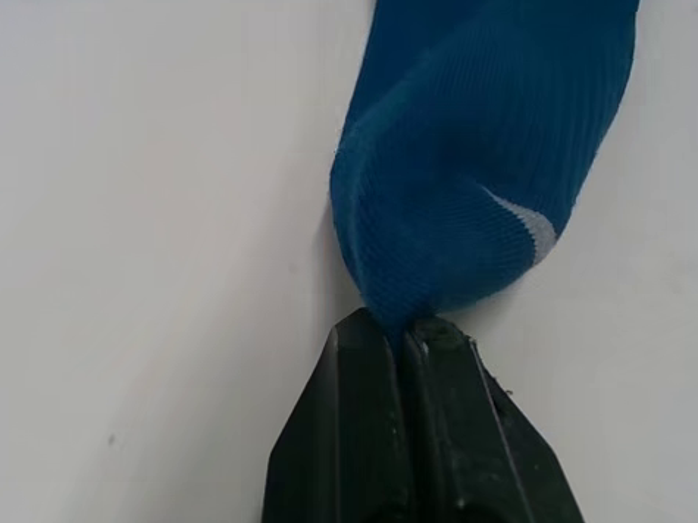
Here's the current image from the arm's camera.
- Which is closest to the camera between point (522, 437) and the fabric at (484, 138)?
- point (522, 437)
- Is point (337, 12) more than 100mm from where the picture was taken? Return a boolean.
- true
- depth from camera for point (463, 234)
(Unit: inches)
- 4.2in
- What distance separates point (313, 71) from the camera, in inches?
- 6.6in
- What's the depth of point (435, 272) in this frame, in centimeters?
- 9.9cm
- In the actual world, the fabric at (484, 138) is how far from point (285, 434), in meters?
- 0.077m
